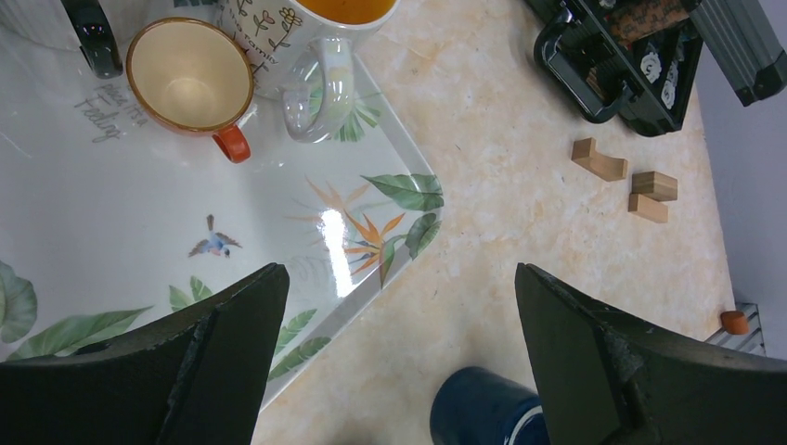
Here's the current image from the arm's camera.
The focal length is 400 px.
1. What is the camera-relative position of the orange mug, in cm, with the axes x right, y down, z forward?
(-13.8, -10.3, 25.8)
2. How far is the orange handle from the fingertips along the camera's axes (x right, y down, z forward)? Express x, y, z in cm as the signed offset from the fingertips to it.
(-10.1, -6.9, 8.9)
